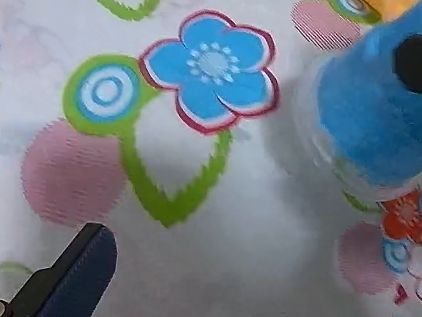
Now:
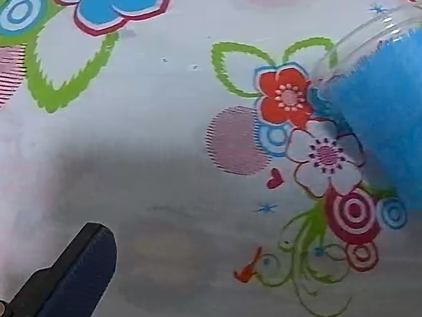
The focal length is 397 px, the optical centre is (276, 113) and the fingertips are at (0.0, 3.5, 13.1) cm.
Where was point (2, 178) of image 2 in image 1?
[118, 305]
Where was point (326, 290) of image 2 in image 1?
out of view
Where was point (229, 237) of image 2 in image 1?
out of view
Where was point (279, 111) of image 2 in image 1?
[399, 226]
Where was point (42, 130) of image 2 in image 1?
[159, 247]
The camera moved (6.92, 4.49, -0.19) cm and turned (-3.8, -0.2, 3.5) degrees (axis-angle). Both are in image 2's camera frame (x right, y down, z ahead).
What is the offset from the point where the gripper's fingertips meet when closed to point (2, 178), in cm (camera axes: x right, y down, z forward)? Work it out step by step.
Match in image 1: (118, 305)
Lens distortion: too large to triangulate
Depth ≈ 15.6 cm
Right of the camera ≈ -13.2 cm
Down from the camera ≈ 3.1 cm
Offset = (right, down, depth) − fingertips = (-13.2, 3.1, 15.6) − (0.0, 3.5, 13.1) = (-13.2, -0.4, 2.5) cm
Between the fingers? no
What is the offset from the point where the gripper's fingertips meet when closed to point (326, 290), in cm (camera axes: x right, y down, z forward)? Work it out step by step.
Match in image 1: out of view, so can't triangulate
Depth ≈ 16.2 cm
Right of the camera ≈ 2.2 cm
Down from the camera ≈ 7.8 cm
Offset = (right, down, depth) − fingertips = (2.2, 7.8, 16.2) − (0.0, 3.5, 13.1) = (2.2, 4.3, 3.1) cm
Between the fingers? no
